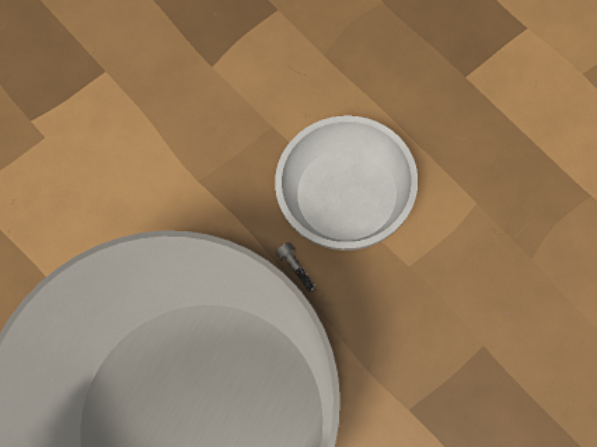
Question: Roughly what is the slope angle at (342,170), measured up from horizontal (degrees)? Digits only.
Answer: 0

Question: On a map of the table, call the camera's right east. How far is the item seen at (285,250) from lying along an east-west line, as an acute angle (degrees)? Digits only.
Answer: 56

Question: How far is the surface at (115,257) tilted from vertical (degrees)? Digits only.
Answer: 1

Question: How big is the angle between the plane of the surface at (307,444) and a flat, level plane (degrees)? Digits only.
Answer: 0

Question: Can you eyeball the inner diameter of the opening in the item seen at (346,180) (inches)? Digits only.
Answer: 3.0

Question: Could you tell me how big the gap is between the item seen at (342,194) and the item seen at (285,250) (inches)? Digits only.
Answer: 0.3

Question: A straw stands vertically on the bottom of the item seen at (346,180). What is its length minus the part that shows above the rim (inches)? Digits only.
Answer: 0.8

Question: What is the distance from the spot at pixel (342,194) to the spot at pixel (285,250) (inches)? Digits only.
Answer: 2.0

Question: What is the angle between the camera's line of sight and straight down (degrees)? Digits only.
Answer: 21

